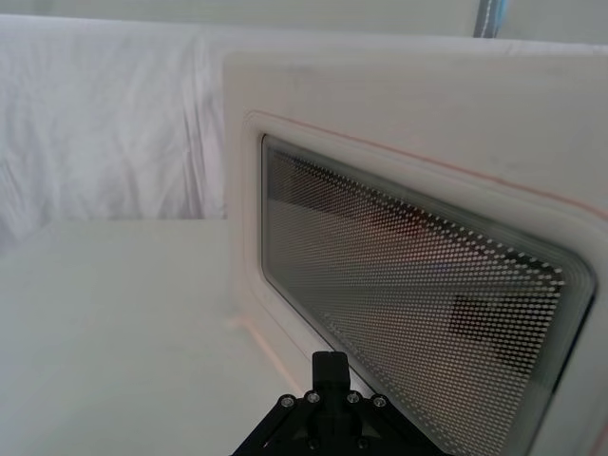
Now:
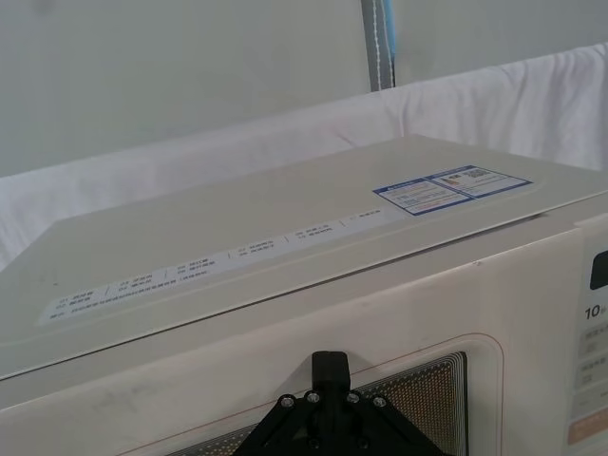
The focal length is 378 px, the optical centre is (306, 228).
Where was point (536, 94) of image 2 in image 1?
out of view
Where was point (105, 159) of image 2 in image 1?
[278, 30]
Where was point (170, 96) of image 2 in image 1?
[311, 14]
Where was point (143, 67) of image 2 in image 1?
out of view
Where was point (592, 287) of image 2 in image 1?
out of view
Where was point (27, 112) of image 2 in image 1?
out of view
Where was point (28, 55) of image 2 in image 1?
out of view
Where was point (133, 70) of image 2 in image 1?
out of view
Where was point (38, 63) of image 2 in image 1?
out of view
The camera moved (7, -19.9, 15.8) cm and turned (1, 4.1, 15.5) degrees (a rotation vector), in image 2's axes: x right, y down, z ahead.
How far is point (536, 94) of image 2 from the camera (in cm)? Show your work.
Match in image 1: out of view, so can't triangulate
Depth by eye ≈ 58.0 cm
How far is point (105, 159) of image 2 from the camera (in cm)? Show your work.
Match in image 1: (278, 30)
Lens distortion: small
Without the rotation = (278, 30) rotated by (-1, -4.1, -15.5) degrees = (200, 54)
Parallax in y = 54 - 159 = -105 px
Pixels from centre = 54 - 228 = -174 px
Depth = (focal length * move down - pixels from centre * move ahead) / parallax = (378 * (-19.9) - (-174) * 15.8) / (-105) = (-7522.2 - (-2749.2)) / (-105) = -4773 / (-105) = 45.5 cm
